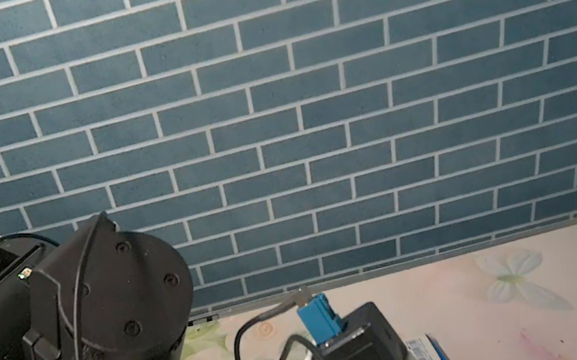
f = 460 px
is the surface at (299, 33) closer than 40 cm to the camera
No

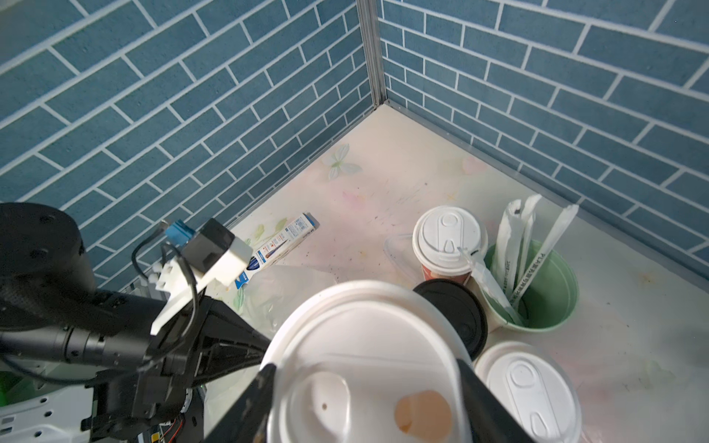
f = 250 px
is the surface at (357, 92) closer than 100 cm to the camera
Yes

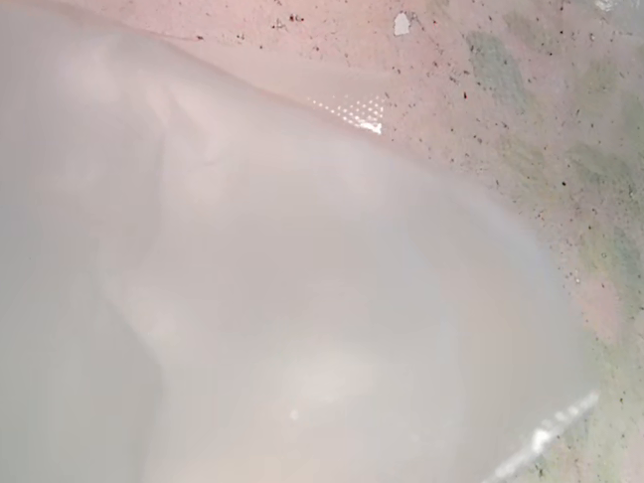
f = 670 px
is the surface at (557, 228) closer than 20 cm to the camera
No

